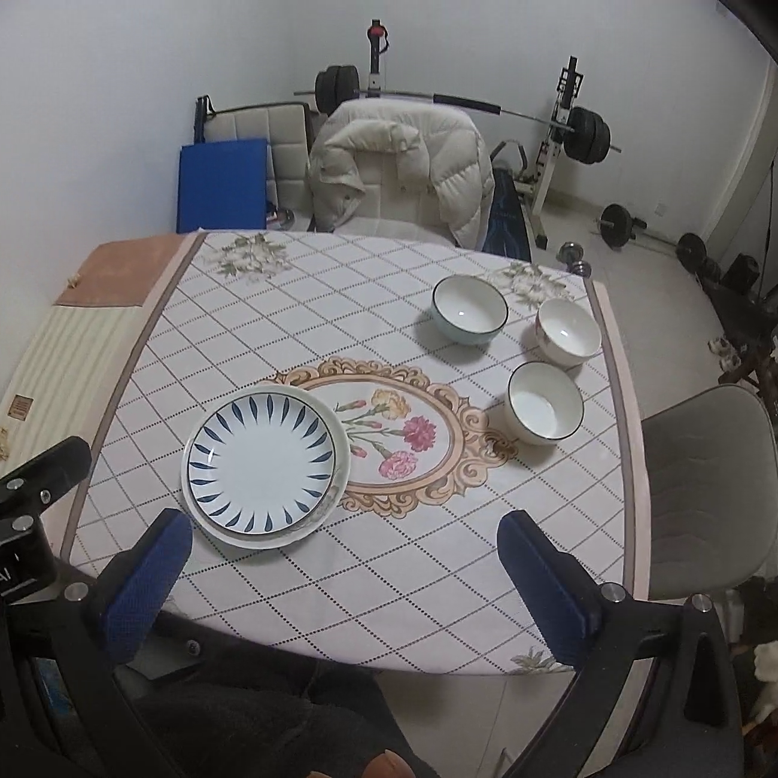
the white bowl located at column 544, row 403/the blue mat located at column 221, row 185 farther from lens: blue mat
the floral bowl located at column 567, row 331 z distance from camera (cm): 50.1
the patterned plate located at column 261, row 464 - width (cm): 20.0
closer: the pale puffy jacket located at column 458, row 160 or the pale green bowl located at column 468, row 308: pale green bowl
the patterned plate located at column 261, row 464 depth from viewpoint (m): 0.425
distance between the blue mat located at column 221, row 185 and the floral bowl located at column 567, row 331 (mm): 1030
